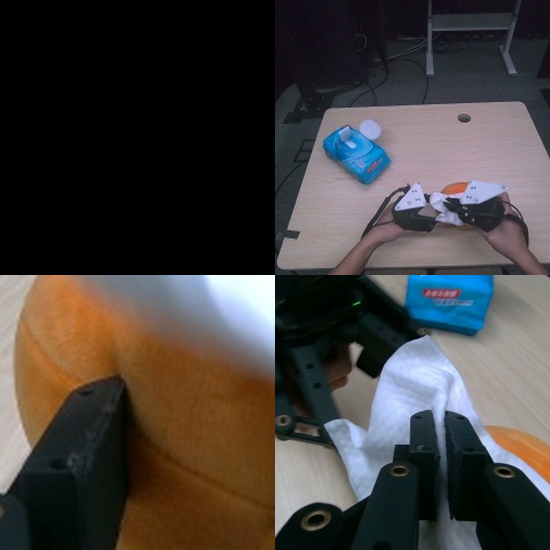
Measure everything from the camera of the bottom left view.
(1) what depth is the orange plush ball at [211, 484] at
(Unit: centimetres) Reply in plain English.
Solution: In camera coordinates, the orange plush ball at [211, 484] has a depth of 8.9 centimetres.
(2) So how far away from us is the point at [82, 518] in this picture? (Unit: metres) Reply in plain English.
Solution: The distance from the camera to the point at [82, 518] is 0.072 metres.
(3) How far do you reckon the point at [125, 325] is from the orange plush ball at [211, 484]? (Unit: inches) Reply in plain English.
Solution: The point at [125, 325] and the orange plush ball at [211, 484] sit about 1.2 inches from each other.
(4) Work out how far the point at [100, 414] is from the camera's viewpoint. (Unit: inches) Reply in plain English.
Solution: The point at [100, 414] appears at a camera distance of 3.3 inches.
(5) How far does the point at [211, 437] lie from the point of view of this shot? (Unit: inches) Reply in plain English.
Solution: The point at [211, 437] lies at roughly 3.4 inches from the camera.
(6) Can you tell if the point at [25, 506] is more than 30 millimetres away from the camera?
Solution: yes
